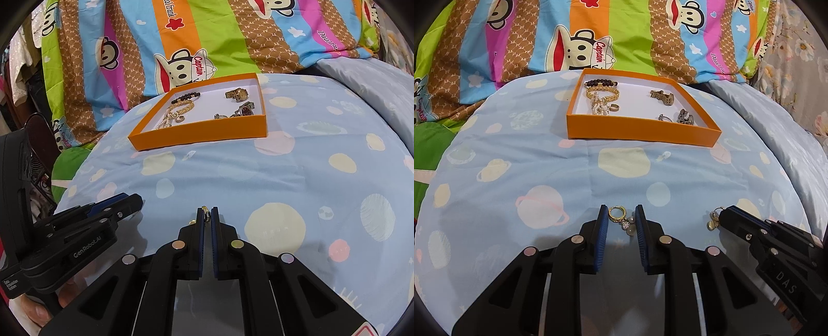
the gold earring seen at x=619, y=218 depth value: 123 mm.
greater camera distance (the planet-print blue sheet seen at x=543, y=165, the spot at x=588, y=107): The spot at x=588, y=107.
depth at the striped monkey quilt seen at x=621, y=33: 374 mm.
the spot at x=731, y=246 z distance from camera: 114 mm.
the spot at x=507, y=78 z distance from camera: 349 mm.
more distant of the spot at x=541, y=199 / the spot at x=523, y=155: The spot at x=523, y=155.
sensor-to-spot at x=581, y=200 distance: 131 mm.
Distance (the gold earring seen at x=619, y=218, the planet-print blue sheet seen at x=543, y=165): 92 mm.
